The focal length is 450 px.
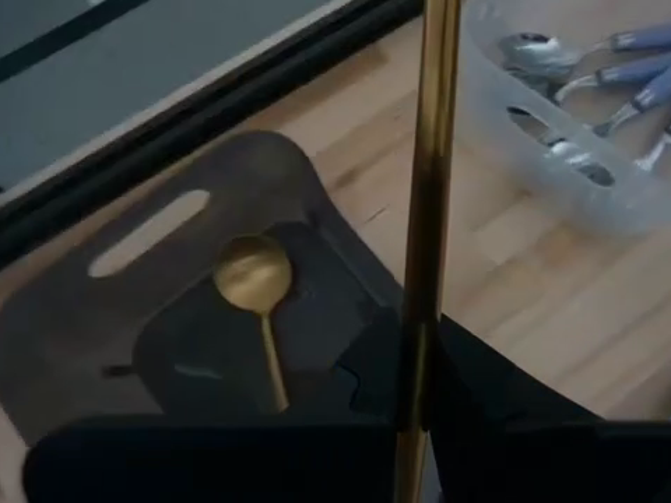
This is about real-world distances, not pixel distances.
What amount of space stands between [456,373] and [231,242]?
17.5cm

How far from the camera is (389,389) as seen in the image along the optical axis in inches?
2.60

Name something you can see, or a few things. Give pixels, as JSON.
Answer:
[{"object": "gold spoon", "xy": [425, 168]}]

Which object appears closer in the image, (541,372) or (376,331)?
(376,331)

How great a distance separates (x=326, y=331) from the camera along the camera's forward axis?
0.777 feet

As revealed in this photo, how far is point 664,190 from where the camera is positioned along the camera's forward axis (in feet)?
0.783

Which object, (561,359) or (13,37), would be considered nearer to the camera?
(561,359)

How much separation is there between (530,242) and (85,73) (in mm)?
1357

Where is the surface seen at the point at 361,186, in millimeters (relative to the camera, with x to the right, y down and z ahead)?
(15, -37, 256)

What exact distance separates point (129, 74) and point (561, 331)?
131.9cm

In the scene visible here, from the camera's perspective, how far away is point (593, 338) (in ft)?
0.742

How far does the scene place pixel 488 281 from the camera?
238 mm

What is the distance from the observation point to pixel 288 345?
0.236 meters

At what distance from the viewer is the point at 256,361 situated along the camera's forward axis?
23.5 cm

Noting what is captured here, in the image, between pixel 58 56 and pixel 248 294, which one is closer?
pixel 248 294

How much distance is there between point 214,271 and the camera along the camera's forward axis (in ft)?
0.763

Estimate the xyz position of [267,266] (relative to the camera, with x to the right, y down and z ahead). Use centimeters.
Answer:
(-3.3, 0.7, 23.0)

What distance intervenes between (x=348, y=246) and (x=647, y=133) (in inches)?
7.33
